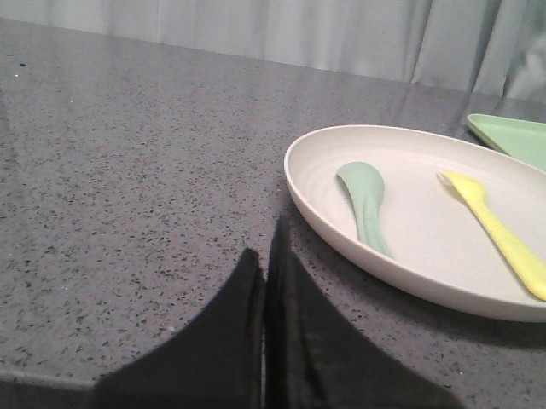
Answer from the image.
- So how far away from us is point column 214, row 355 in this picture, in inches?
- around 2.6 in
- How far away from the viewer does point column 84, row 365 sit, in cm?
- around 16.4 cm
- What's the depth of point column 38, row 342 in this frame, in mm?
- around 170 mm
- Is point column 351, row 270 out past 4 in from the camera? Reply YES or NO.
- YES
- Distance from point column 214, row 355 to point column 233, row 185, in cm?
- around 24.6 cm
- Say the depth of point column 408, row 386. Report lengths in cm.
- around 6.2 cm
